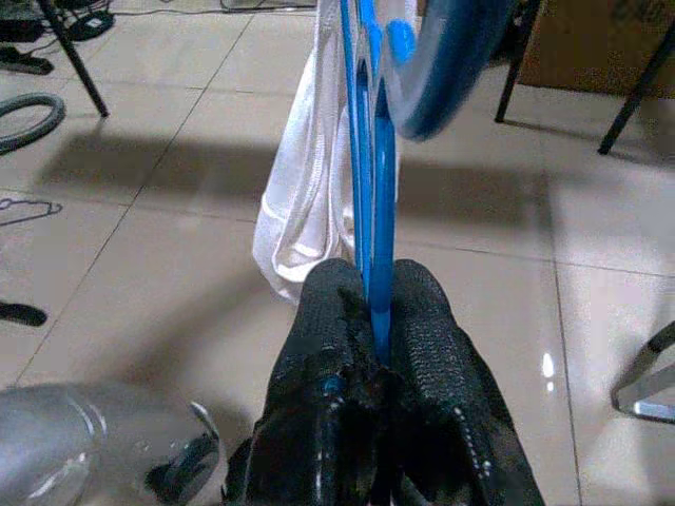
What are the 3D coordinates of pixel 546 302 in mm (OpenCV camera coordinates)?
(458, 110, 919)

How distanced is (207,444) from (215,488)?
8.8cm

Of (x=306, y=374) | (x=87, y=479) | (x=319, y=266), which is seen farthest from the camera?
(x=87, y=479)

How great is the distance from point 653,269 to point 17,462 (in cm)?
113.4

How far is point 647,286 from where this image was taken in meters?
0.922

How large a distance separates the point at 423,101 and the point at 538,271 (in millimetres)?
1018

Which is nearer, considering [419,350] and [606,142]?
[419,350]

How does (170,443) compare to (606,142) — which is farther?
(606,142)

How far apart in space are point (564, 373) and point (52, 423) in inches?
33.38

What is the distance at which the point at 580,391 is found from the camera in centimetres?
81.1

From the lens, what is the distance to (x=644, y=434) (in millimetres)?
760

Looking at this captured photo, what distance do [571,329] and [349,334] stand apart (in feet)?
3.152

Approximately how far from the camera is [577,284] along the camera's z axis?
0.938 m

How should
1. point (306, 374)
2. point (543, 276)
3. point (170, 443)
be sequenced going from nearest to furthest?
point (306, 374) < point (170, 443) < point (543, 276)

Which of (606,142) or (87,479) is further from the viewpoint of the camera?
(606,142)

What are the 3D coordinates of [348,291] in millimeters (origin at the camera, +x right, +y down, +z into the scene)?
(2, 7, 76)

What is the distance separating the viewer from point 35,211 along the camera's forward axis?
118.9 cm

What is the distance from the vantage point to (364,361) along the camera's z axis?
0.063 meters

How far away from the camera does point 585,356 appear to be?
0.847 metres

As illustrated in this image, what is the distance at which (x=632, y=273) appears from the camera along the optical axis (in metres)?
0.943

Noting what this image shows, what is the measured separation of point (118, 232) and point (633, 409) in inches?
47.31

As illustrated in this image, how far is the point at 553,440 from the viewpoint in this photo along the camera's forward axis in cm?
76.8

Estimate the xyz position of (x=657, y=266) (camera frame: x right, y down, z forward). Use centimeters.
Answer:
(72.1, 3.3, 94.8)
